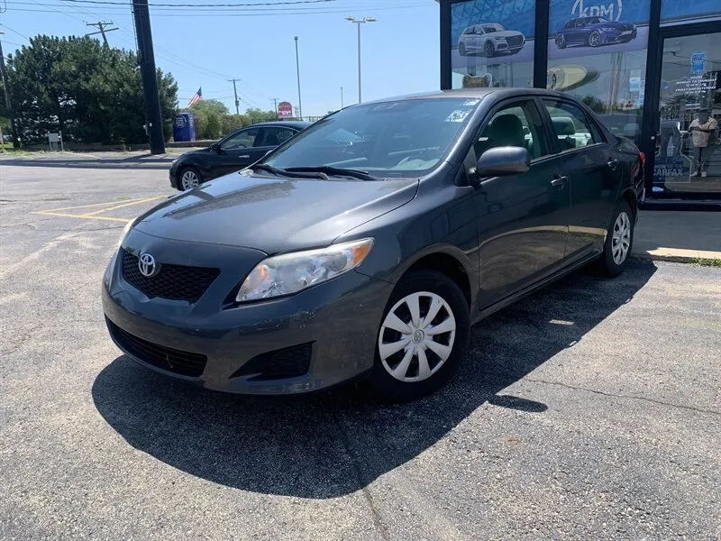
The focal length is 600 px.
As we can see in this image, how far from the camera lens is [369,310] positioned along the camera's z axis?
2.78 meters

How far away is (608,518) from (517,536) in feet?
1.25

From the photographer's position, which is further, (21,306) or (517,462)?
(21,306)

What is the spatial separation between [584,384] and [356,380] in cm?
137

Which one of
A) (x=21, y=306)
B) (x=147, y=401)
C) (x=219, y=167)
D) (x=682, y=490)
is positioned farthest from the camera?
(x=219, y=167)

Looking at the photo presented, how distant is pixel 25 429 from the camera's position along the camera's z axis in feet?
9.70

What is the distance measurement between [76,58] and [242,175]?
144 feet

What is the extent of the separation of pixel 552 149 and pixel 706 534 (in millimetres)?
2798

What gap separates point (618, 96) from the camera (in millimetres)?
8844

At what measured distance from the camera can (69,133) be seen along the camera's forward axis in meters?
41.6

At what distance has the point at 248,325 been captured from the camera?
2.61m

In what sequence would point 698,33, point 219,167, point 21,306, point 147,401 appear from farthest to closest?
point 219,167
point 698,33
point 21,306
point 147,401

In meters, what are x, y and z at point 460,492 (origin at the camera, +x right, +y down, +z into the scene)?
(0.41, 0.91, 2.43)

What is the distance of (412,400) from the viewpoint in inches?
123

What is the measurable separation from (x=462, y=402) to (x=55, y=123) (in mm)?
46042

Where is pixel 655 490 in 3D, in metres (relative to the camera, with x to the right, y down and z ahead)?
(1.20, 0.89, 2.42)

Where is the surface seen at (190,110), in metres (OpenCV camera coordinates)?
(-14.17, -13.34, 49.62)

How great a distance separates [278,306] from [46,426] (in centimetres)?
142

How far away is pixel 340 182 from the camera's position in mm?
3410

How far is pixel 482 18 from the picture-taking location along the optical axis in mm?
9656

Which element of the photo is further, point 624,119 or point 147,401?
point 624,119

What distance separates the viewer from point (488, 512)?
2.31 metres

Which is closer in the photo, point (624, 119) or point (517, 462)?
point (517, 462)
